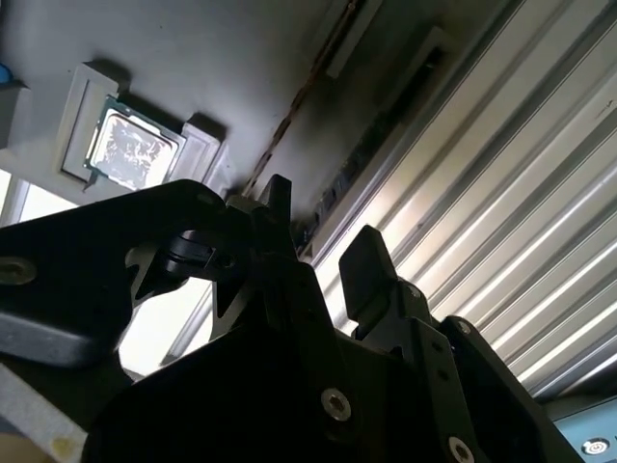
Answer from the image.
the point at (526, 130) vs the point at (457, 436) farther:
The point at (526, 130).
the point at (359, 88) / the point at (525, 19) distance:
7.7 cm.
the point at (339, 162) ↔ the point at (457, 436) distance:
14.1 cm.
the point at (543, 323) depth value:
24.6 cm.
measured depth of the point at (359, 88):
17.3 cm.
